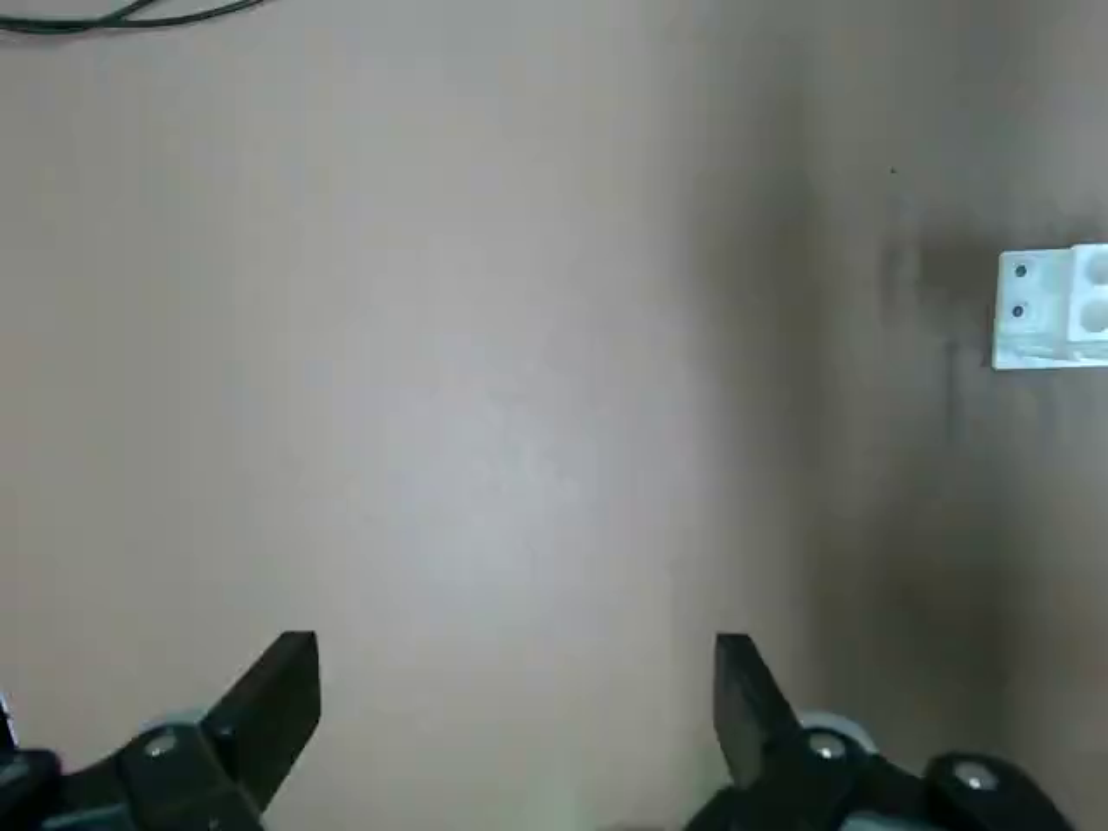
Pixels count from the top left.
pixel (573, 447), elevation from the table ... 0.0 cm
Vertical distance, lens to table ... 60.4 cm
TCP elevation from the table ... 46.2 cm
